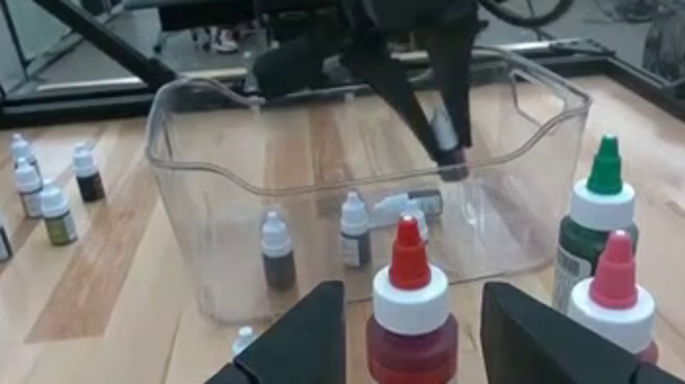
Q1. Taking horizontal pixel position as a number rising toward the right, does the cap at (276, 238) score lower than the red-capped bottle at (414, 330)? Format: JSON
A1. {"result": "yes"}

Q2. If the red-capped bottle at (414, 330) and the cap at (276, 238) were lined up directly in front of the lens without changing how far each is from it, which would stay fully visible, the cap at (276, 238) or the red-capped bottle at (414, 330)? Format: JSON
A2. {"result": "the red-capped bottle"}

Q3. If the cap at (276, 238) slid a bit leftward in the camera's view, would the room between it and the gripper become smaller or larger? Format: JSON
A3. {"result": "larger"}

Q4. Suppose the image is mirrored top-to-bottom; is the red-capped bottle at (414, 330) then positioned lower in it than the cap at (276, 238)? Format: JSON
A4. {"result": "no"}

